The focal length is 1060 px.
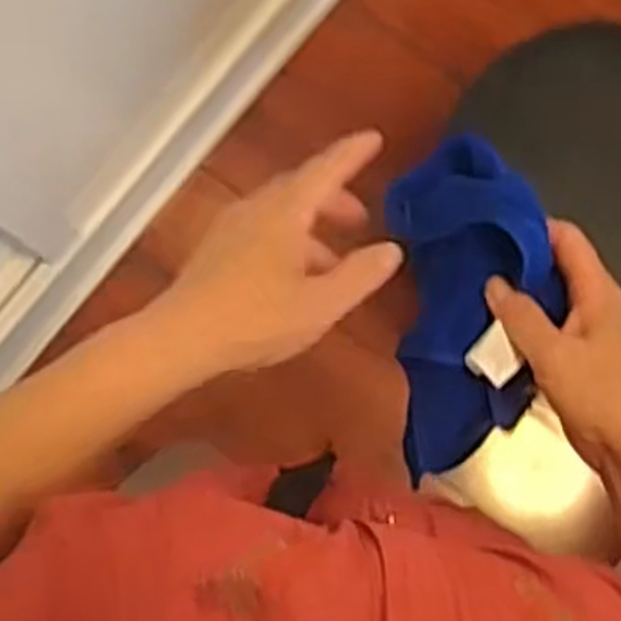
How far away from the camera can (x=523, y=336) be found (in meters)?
0.537

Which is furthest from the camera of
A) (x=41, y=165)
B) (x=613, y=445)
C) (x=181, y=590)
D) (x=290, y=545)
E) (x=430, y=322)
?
(x=41, y=165)

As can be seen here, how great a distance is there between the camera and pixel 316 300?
490 mm

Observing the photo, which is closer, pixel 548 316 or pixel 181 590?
pixel 181 590

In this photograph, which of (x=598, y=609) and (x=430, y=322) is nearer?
(x=598, y=609)

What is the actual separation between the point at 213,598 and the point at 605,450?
272 mm

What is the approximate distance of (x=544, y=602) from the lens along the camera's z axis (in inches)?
13.52

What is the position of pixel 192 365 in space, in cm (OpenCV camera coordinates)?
(-5.1, 2.4, 46.3)

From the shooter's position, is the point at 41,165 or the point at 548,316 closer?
the point at 548,316

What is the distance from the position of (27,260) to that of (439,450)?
2.831ft

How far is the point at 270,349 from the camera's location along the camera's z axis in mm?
476

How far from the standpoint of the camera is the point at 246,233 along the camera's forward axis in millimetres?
492

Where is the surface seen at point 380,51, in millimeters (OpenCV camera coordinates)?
(100, -362, 1498)

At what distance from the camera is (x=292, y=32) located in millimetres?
1421

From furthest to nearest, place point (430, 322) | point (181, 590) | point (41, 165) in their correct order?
point (41, 165) → point (430, 322) → point (181, 590)

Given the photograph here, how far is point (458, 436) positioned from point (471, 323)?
6.1 cm

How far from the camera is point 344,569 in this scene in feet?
1.112

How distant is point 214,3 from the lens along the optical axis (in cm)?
123.6

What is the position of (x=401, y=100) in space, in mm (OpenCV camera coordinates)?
(129, -293, 1492)

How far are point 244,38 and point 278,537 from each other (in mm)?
1059

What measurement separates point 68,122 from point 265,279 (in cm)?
77.4

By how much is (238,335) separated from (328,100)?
105.5cm

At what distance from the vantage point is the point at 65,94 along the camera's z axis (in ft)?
3.828
